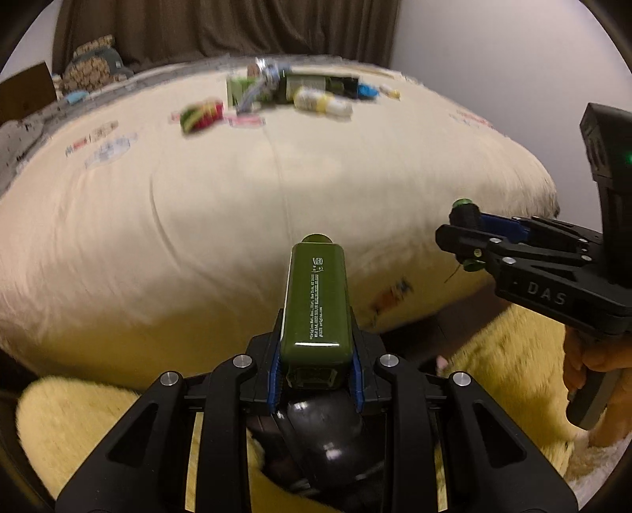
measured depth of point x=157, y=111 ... 287 mm
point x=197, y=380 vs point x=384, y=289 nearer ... point x=197, y=380
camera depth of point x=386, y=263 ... 208 mm
